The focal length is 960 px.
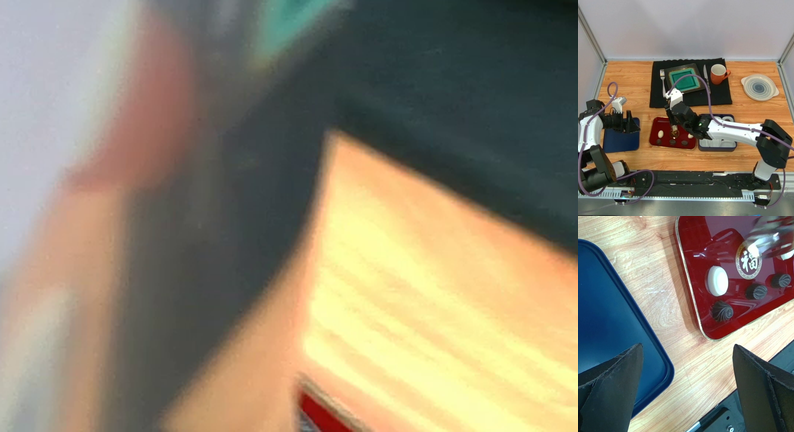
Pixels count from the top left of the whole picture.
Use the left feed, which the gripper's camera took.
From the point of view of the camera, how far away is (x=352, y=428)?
288mm

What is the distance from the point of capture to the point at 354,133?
0.308 metres

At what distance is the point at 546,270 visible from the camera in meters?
0.308

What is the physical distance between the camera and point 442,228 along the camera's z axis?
1.016 feet

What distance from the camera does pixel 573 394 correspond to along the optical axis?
29.7cm

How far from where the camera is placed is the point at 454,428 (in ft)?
0.954

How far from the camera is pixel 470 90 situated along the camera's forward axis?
310mm

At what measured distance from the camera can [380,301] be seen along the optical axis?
0.301 metres

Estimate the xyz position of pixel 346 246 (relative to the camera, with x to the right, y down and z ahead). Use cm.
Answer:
(1.7, 1.0, 30.6)

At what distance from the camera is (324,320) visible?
0.298 m

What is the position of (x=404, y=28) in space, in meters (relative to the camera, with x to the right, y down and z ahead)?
(0.035, -0.059, 0.316)
